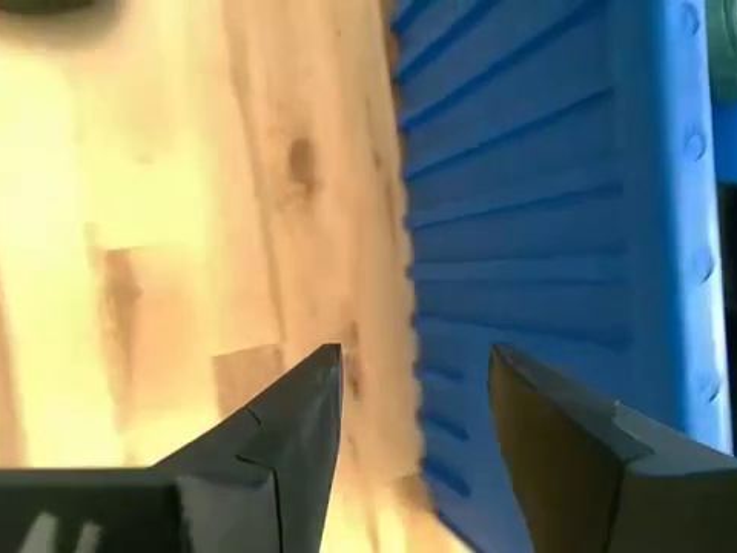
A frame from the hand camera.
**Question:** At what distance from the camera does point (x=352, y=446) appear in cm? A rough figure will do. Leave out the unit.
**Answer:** 30

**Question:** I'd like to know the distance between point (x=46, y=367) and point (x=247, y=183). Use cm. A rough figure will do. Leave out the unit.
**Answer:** 14

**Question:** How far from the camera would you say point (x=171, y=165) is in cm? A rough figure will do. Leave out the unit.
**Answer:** 26

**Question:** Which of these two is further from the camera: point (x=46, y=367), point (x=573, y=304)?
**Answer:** point (x=46, y=367)

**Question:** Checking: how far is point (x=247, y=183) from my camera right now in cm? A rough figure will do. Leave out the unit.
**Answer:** 28

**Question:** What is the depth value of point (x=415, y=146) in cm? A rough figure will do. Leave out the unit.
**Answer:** 30

